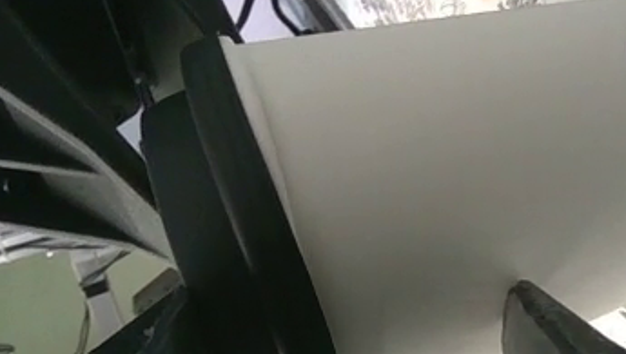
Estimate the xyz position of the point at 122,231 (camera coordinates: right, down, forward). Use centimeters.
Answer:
(-4.9, 1.4, 20.8)

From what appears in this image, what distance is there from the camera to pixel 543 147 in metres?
0.138

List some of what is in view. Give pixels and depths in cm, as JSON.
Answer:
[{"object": "cup wall", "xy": [410, 275], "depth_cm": 13.0}]

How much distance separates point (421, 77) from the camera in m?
0.141

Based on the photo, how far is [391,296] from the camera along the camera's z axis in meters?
0.130

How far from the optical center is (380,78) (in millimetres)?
140

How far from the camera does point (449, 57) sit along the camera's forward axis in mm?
145

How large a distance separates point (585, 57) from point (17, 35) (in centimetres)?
12.6

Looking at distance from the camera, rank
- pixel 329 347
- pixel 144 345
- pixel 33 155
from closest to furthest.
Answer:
pixel 144 345
pixel 329 347
pixel 33 155

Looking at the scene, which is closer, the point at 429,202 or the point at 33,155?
the point at 429,202

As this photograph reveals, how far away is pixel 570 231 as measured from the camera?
13.8cm

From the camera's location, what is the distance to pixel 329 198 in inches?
5.04

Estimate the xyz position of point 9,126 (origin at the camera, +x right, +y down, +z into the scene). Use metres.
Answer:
(-0.079, -0.013, 0.212)

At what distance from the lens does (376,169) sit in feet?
0.430

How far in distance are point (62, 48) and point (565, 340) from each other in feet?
0.581

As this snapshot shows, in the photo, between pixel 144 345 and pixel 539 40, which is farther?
pixel 539 40

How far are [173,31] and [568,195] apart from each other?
124 mm
